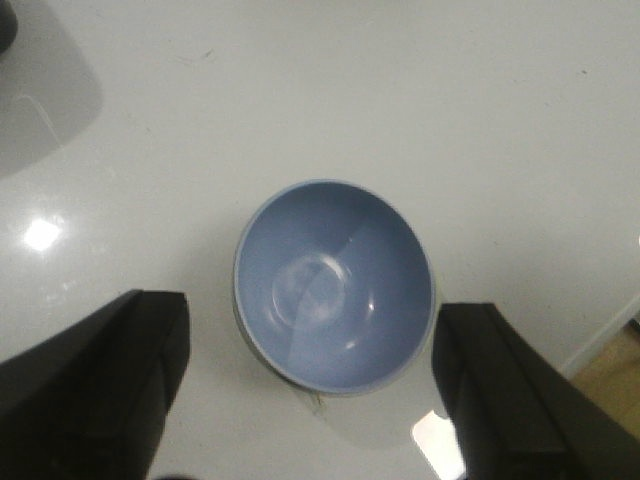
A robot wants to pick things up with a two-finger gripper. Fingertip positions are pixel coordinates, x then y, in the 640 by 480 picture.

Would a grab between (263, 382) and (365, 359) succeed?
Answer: No

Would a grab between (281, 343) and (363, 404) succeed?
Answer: No

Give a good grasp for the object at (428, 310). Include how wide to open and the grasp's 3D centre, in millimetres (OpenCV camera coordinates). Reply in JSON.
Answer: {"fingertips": [[315, 317], [316, 428]], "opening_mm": 67, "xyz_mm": [-3, 98, 315]}

